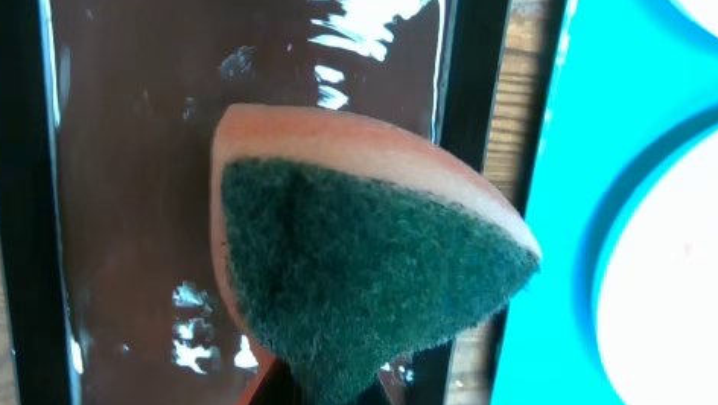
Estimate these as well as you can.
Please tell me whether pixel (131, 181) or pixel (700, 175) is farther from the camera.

Pixel (700, 175)

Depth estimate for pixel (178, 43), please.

Roughly 0.203 m

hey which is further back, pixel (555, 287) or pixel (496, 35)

Pixel (555, 287)

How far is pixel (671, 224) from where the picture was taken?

Roughly 0.256 m

